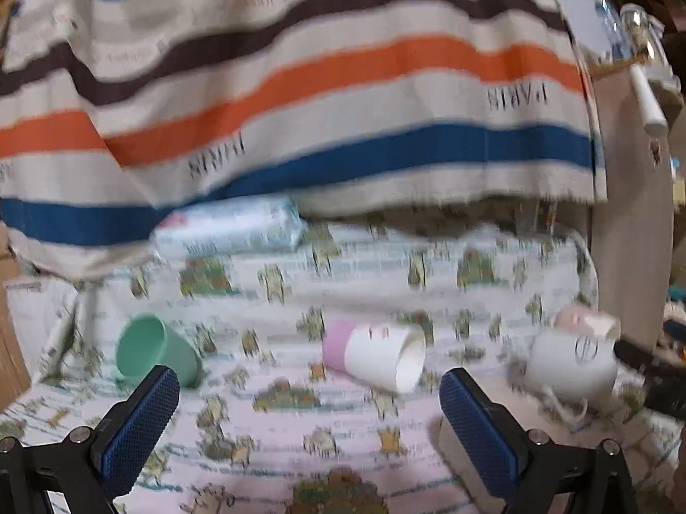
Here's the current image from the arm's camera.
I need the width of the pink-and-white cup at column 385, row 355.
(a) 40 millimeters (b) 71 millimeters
b
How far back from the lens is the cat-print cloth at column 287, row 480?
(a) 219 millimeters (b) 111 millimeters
a
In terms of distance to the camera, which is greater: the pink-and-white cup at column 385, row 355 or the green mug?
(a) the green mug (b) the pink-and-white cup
a
